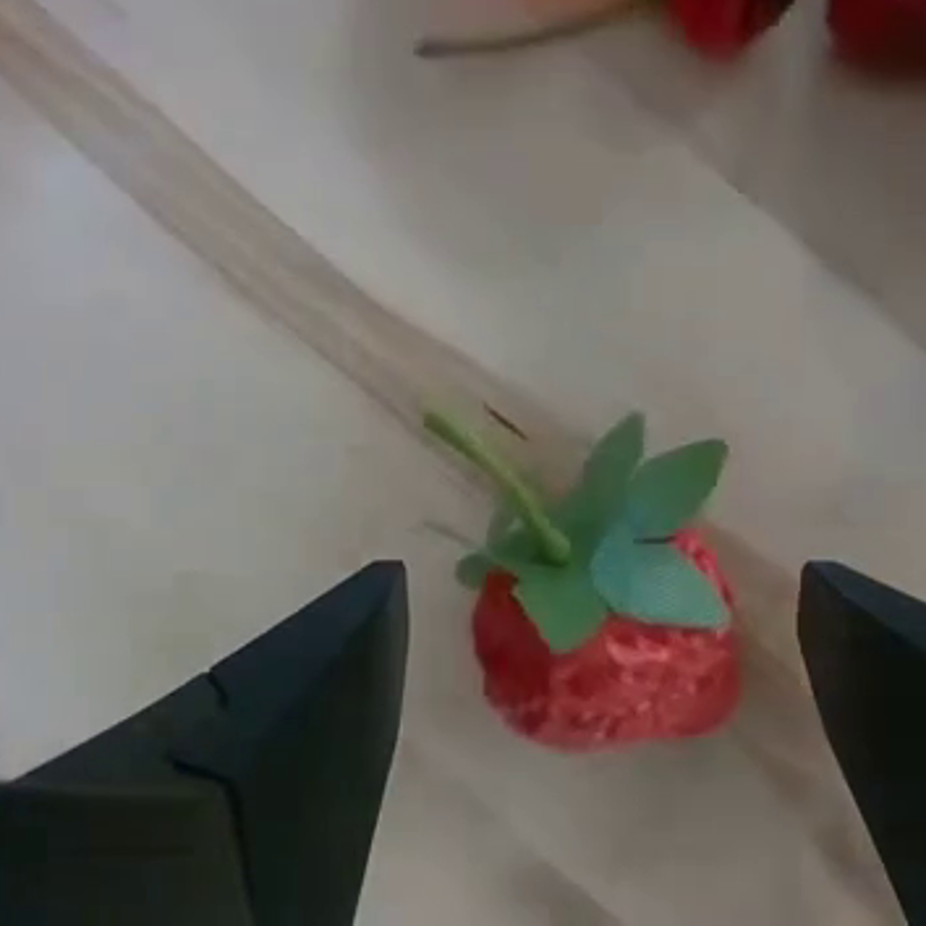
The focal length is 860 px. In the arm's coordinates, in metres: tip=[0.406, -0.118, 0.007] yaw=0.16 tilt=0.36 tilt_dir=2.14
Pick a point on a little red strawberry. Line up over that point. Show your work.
Little red strawberry: at (605, 626)
Spot straight below the gripper: (626, 594)
Error right in the image ≈ -0.001 m
Error up in the image ≈ 0.000 m
Image right, in the arm's axes = (cos(yaw), sin(yaw)) = (cos(0.16), sin(0.16)) = (0.987, 0.159)
Image up, in the arm's axes = (-sin(yaw), cos(yaw)) = (-0.159, 0.987)
Move = error right × image right + error up × image up = -0.001 × (0.987, 0.159) + 0.000 × (-0.159, 0.987) = (-0.001, 0.000) m
Target = tip + move = (0.406, -0.118) + (-0.001, 0.000) = (0.405, -0.118) m
Length of the move = √((-0.001)² + 0.000²) = 0.001 m
Lined up already (within 0.02 m)? 0.001 < 0.02, so yes
